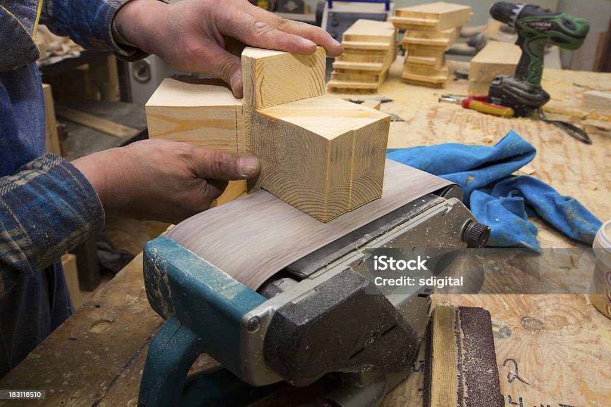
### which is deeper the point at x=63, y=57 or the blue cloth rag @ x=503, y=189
the point at x=63, y=57

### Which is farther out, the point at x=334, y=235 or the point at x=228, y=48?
the point at x=228, y=48

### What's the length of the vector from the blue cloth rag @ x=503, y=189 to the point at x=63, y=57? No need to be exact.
0.90 m

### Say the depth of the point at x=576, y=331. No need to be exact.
0.74 m

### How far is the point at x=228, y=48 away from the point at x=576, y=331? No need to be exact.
0.47 m

